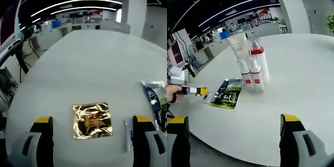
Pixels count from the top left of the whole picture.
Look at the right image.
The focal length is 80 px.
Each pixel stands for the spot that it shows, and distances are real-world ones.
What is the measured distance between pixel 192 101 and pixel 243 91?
0.271 m

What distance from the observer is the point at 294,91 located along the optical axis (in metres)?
0.233

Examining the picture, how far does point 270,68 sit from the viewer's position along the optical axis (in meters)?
0.363

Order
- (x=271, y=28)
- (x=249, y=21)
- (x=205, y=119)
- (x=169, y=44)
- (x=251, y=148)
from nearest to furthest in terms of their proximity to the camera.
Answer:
(x=251, y=148), (x=205, y=119), (x=271, y=28), (x=169, y=44), (x=249, y=21)

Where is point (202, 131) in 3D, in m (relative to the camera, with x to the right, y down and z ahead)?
(-0.143, 0.159, 0.195)

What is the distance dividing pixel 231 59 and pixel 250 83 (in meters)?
0.395

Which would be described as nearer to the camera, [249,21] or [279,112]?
[279,112]

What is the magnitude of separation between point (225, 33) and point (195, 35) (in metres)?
3.303

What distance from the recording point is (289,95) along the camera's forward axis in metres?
0.231

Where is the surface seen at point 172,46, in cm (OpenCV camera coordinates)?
(-67.6, -33.3, 41.2)

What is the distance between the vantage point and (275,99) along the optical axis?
23.8 cm

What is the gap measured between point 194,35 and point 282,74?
229.61 inches

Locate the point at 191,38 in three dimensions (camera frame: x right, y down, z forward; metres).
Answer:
(-3.728, -3.038, 3.697)

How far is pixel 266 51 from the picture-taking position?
20.65 inches

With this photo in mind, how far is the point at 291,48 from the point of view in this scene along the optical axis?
1.522ft

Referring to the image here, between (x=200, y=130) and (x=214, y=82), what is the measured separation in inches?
10.38

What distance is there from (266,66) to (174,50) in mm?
752

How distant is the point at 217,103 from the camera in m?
0.280

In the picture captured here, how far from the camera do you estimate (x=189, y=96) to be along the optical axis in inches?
14.27

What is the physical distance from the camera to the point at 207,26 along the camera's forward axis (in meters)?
3.751

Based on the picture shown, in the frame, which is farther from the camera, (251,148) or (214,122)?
(214,122)

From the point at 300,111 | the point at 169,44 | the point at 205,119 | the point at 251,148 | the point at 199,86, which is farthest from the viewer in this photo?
the point at 169,44

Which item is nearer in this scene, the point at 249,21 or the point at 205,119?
the point at 205,119
